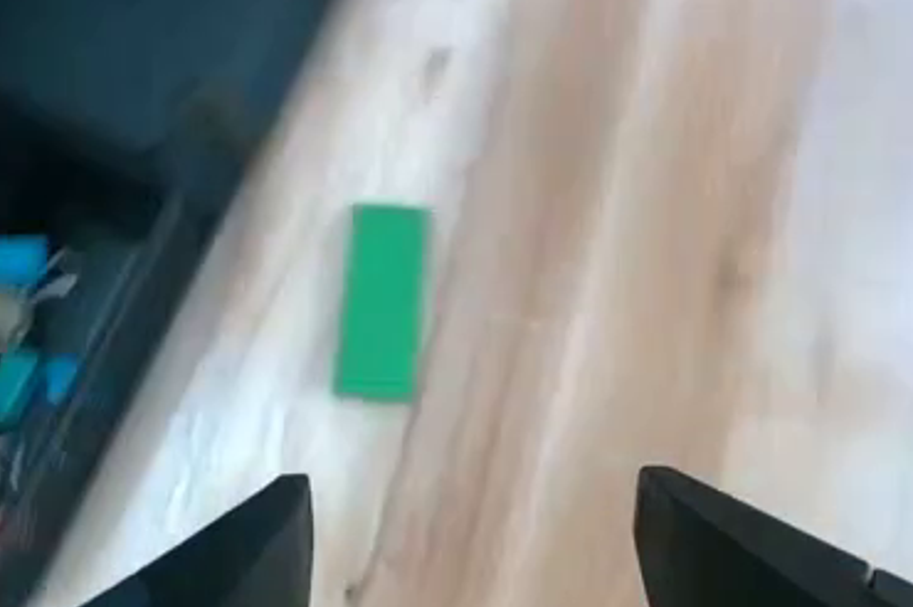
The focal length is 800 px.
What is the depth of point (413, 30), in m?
0.21
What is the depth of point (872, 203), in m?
0.20
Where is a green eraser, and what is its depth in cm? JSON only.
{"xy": [381, 299], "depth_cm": 19.5}
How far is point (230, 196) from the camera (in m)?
0.20
